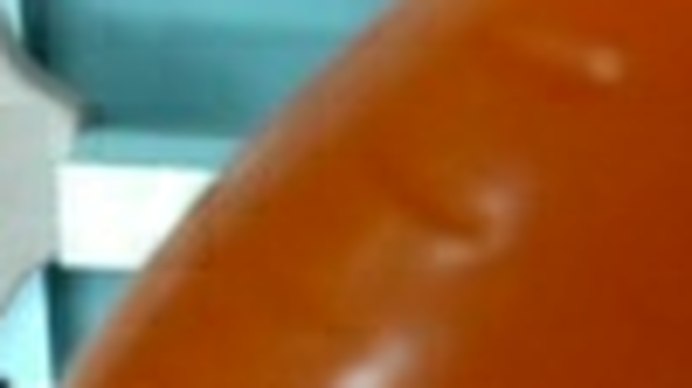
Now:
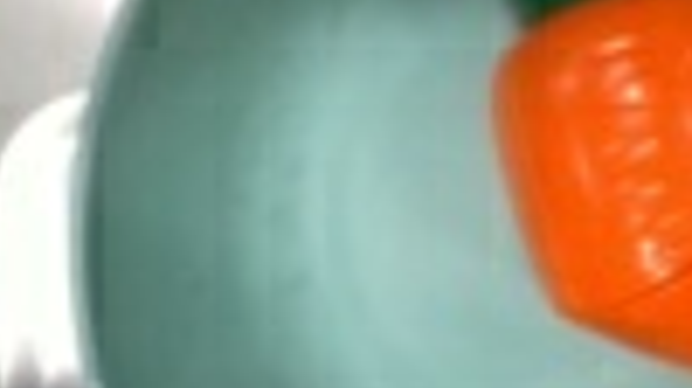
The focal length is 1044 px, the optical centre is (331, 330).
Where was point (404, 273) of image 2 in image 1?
out of view
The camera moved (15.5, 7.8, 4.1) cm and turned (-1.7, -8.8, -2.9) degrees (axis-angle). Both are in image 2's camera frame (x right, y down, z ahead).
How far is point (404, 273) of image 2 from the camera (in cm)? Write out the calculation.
Match in image 1: out of view, so can't triangulate
Depth by eye ≈ 16.5 cm
